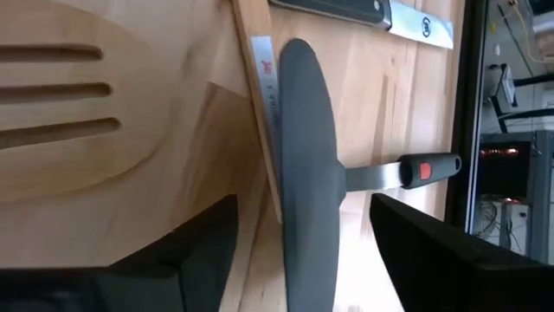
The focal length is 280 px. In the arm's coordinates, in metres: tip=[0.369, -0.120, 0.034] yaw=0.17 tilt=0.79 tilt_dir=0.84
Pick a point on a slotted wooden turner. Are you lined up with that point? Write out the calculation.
Slotted wooden turner: at (79, 113)
Going straight down, the gripper lands at: (248, 198)
Offset right in the image: about -0.074 m
Offset up in the image: about 0.031 m
Image right, in the arm's axes = (cos(yaw), sin(yaw)) = (cos(0.17), sin(0.17)) = (0.986, 0.169)
Image up, in the arm's axes = (-sin(yaw), cos(yaw)) = (-0.169, 0.986)
Move = offset right * image right + offset up * image up = -0.074 * (0.986, 0.169) + 0.031 * (-0.169, 0.986) = (-0.078, 0.018) m
Target = tip + move = (0.369, -0.120) + (-0.078, 0.018) = (0.291, -0.102) m
Distance to move = sqrt((-0.078)^2 + 0.018^2) = 0.080 m
Lined up (within 0.02 m)? 0.080 >= 0.02, so no
